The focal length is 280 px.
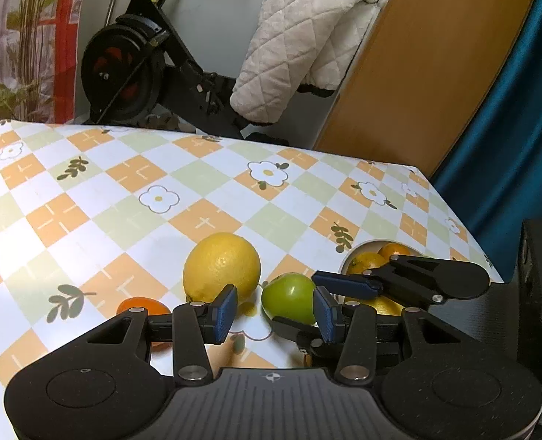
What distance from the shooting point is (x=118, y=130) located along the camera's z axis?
0.337 meters

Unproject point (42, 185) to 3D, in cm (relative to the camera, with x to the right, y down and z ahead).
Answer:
(-25.2, -3.9, 22.4)

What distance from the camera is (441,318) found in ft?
0.448

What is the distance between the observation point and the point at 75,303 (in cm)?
16.7

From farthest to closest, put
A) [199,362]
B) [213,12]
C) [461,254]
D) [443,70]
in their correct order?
[213,12] > [443,70] > [461,254] > [199,362]

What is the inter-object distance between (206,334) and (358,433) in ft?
0.236

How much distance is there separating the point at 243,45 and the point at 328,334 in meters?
1.237

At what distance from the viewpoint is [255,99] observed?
69.9 cm

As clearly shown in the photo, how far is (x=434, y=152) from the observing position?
593 mm

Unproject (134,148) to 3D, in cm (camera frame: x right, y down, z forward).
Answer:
(-17.6, -9.3, 31.8)

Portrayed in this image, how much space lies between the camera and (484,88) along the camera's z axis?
1.460 feet

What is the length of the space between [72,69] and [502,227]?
52.25 inches

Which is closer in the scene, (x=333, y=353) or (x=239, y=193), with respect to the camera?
(x=333, y=353)

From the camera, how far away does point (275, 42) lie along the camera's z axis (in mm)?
611

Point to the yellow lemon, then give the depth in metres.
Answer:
[222,267], 0.182 metres

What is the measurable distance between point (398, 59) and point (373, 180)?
29.2cm

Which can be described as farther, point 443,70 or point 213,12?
point 213,12

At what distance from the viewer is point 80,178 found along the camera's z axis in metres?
0.252
